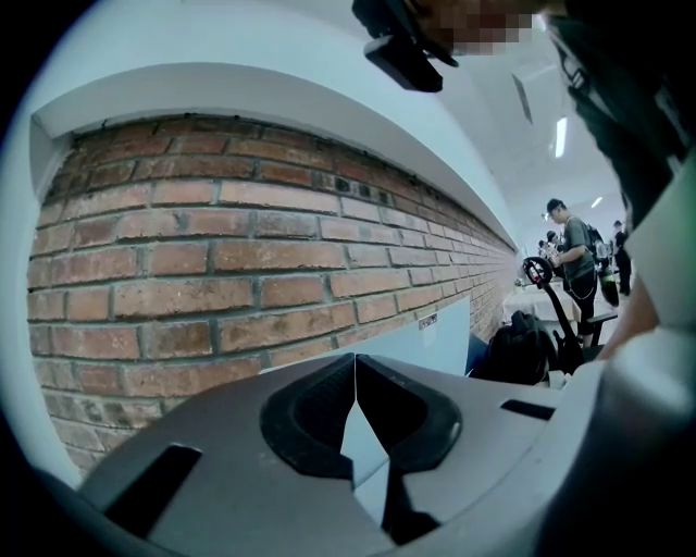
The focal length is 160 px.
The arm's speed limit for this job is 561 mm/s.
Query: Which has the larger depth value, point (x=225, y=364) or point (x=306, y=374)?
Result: Point (x=225, y=364).
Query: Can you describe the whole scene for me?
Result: A wide, round-edged view shows a red-brown brick wall on the left, framed by pale painted surfaces. A grey surface with black gripper fingers fills the foreground. On the right, people stand further back in a bright room, near a dark bag and some equipment.
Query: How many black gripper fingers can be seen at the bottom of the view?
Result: There are two black gripper fingers.
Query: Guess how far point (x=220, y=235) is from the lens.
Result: 8 inches.
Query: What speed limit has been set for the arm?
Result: The arm's speed limit is 561 mm/s.
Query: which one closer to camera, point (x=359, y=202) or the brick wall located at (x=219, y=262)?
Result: The brick wall located at (x=219, y=262).
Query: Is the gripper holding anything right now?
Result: No, the gripper does not appear to be holding anything.
